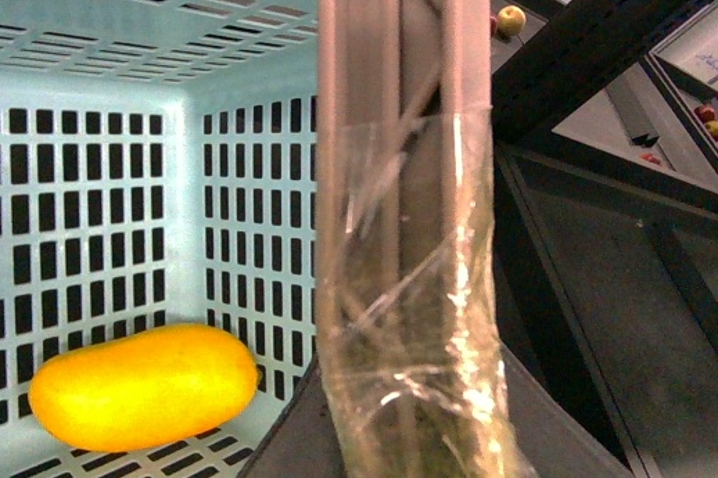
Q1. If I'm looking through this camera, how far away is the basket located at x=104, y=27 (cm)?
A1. The basket located at x=104, y=27 sits about 21.6cm away.

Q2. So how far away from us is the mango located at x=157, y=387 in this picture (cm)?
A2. Somewhere near 28.8cm.

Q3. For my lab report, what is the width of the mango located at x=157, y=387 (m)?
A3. Probably around 0.059m.

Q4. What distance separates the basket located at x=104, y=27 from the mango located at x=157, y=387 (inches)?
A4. Looks like 7.3in.

